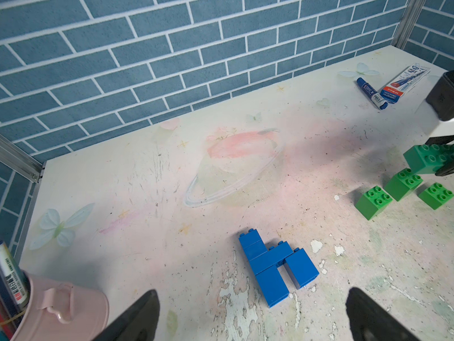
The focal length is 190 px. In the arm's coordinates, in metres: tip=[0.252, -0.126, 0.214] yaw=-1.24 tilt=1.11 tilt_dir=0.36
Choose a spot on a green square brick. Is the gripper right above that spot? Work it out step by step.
Green square brick: pixel (375, 200)
Where the gripper would land: (261, 319)
Offset right in the image ~ 0.184 m
Offset up in the image ~ 0.142 m
Image right, in the arm's axes = (cos(yaw), sin(yaw)) = (cos(-1.24), sin(-1.24)) = (0.325, -0.946)
Image up, in the arm's axes = (-sin(yaw), cos(yaw)) = (0.946, 0.325)
Move = offset right * image right + offset up * image up = 0.184 * (0.325, -0.946) + 0.142 * (0.946, 0.325) = (0.194, -0.128) m
Goal = tip + move = (0.252, -0.126) + (0.194, -0.128) = (0.446, -0.254) m
Length of the move = sqrt(0.194**2 + (-0.128)**2) = 0.232 m
Lined up (within 0.02 m)? 0.232 >= 0.02, so no
